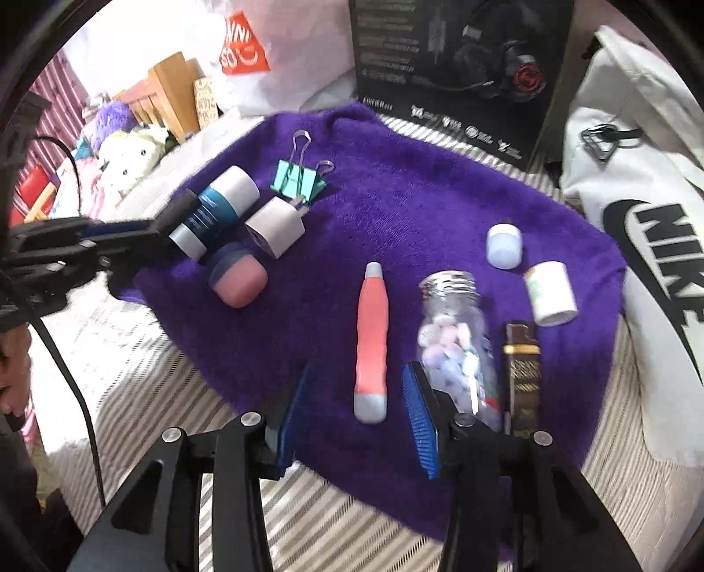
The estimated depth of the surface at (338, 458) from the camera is 0.119 m.
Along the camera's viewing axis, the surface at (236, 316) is 0.161 m out.
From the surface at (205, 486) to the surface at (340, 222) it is 0.200 m.
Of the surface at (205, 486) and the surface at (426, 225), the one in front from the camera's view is the surface at (205, 486).
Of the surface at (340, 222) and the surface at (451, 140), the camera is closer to the surface at (340, 222).
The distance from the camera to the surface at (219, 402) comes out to 0.142 m.
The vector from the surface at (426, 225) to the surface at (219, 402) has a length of 0.180 m.
